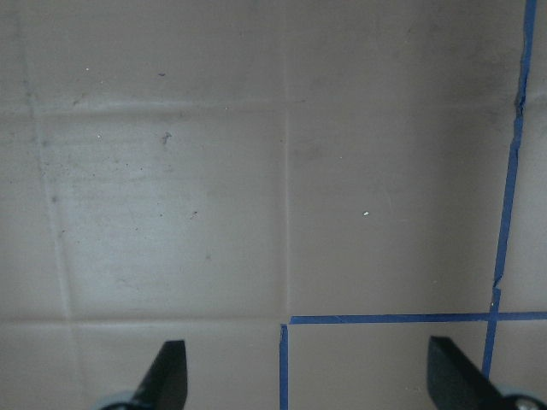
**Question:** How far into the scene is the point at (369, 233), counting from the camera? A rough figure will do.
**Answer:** around 17 inches

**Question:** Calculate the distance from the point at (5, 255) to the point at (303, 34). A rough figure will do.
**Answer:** around 16 inches

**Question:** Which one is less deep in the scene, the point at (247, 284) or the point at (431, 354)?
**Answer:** the point at (431, 354)

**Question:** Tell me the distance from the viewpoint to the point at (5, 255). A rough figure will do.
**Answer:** around 17 inches

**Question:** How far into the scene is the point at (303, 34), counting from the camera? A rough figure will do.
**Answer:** around 15 inches

